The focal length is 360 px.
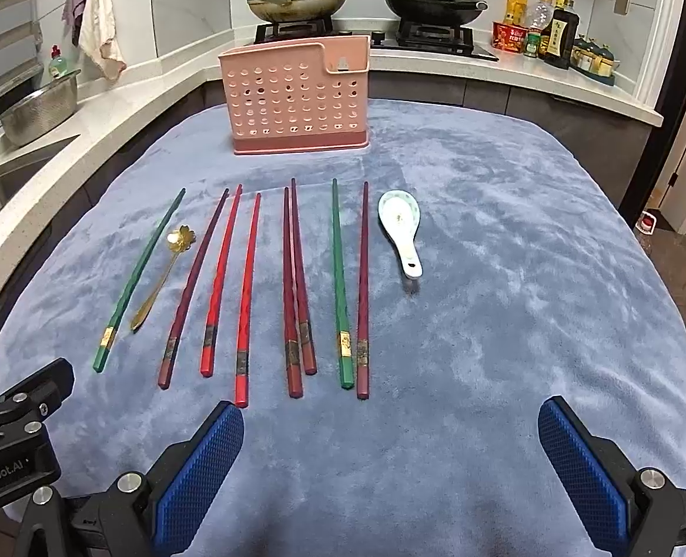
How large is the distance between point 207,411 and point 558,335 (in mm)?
248

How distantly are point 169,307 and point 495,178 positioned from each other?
35.8 cm

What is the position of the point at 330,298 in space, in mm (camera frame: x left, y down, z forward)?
(9, 15, 272)

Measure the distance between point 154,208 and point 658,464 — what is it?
1.738 ft

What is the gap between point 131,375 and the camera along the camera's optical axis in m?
0.23

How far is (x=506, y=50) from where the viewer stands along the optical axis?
1018 millimetres

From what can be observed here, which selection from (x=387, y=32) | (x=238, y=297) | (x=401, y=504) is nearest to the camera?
(x=401, y=504)

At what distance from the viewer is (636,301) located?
24.5 cm

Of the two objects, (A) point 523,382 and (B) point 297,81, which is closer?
(A) point 523,382

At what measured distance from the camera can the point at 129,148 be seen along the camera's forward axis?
56.6 cm

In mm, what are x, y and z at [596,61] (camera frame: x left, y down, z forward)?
(-831, -781, 859)

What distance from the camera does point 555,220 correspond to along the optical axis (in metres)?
0.32

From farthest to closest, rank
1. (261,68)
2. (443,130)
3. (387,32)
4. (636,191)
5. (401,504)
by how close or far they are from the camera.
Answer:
(387,32), (636,191), (443,130), (261,68), (401,504)

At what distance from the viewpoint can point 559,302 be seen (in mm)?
250

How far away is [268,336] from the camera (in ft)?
0.82

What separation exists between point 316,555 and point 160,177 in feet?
1.56

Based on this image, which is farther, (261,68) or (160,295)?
(261,68)

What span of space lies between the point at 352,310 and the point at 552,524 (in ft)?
0.64

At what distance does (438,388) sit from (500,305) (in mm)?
86

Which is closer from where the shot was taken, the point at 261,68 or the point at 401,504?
the point at 401,504

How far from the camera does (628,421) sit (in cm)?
17.3

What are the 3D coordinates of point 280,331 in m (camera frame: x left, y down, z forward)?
(0.044, 0.037, 0.253)

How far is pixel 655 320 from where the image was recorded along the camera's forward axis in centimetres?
22.7
